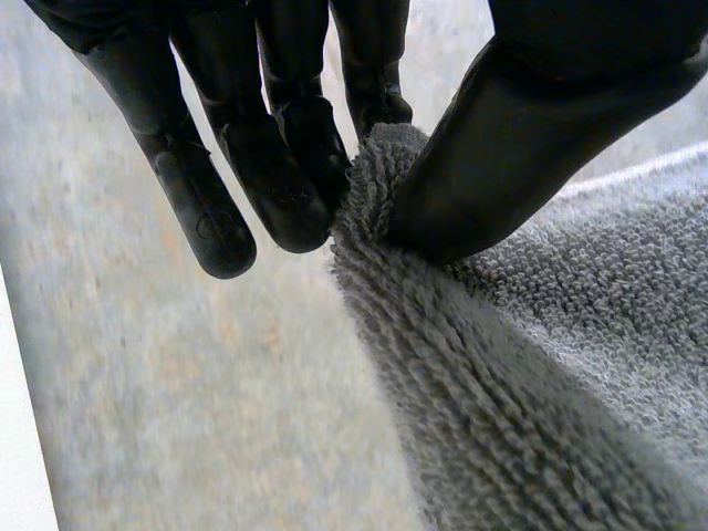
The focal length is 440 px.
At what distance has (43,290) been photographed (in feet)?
1.96

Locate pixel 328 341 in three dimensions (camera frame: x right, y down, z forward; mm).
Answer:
(-40, 107, 648)

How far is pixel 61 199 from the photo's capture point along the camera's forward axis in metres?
0.62

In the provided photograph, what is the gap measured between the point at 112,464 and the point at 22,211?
0.37 meters

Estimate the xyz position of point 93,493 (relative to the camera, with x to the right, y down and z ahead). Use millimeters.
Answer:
(-340, 293, 559)

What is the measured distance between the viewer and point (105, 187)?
0.64m

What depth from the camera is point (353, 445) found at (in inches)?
24.54

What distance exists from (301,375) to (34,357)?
0.36m

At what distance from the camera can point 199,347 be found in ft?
2.02

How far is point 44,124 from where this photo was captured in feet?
2.09

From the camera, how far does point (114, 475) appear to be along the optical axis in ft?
1.86

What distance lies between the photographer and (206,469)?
58.5cm

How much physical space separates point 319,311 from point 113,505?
1.212 ft

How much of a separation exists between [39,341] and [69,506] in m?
0.22

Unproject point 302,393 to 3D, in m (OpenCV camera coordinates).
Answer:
(-0.076, 0.179, 0.626)

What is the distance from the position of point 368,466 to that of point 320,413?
10.3cm

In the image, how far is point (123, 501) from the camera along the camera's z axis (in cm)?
56.2

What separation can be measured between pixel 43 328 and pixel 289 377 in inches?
13.45
